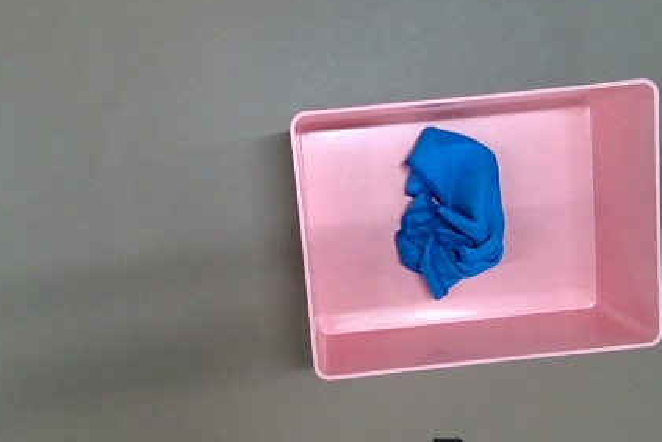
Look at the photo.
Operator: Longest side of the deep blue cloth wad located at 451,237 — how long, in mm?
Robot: About 161 mm, I think.
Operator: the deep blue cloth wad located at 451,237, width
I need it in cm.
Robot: 9 cm
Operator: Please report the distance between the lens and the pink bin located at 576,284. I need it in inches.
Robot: Somewhere near 25 in.
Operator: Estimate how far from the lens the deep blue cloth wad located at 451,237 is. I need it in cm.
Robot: The camera is 59 cm from the deep blue cloth wad located at 451,237.
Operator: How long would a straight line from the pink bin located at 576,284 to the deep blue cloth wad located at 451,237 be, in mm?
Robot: Roughly 164 mm.
